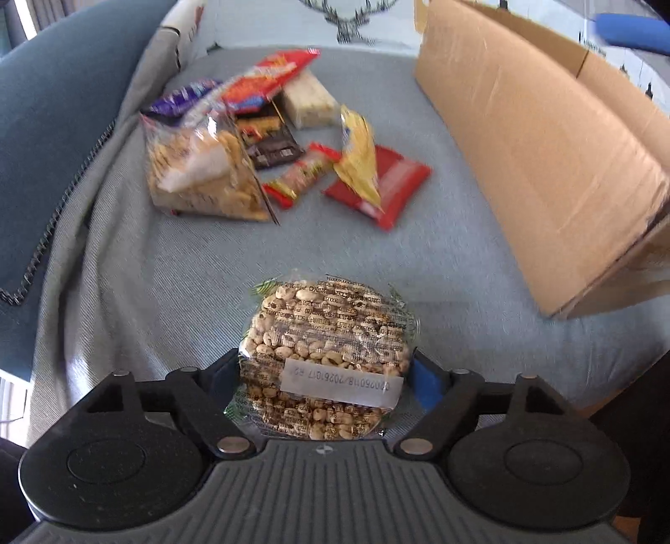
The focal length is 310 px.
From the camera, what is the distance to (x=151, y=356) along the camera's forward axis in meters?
0.150

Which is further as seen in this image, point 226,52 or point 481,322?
point 226,52

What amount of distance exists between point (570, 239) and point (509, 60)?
0.135m

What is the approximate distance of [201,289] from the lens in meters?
0.177

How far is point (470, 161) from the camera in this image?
9.63 inches

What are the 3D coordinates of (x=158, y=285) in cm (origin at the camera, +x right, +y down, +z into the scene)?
(-10.5, 0.4, 17.5)

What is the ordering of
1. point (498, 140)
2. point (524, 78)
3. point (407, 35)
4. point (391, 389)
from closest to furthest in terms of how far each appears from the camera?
point (391, 389) < point (524, 78) < point (498, 140) < point (407, 35)

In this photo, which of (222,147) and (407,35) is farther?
(407,35)

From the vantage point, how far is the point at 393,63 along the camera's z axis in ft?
1.162

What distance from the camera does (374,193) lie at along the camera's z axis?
196mm

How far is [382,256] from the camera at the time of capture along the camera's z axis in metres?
0.194

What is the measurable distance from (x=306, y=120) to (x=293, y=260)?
14.3 cm

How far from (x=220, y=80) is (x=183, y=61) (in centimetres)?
9.9

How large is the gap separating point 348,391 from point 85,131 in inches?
11.03

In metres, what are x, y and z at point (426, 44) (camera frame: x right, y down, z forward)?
(0.119, -0.282, 0.282)

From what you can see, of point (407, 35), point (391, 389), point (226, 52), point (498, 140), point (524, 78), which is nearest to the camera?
point (391, 389)

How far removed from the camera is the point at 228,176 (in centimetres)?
17.6

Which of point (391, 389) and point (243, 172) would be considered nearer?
point (391, 389)

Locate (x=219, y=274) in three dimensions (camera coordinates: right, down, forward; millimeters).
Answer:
(-66, -3, 183)

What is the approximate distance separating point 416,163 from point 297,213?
0.350 feet

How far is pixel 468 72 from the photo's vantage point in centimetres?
21.2

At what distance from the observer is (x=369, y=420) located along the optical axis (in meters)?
0.122
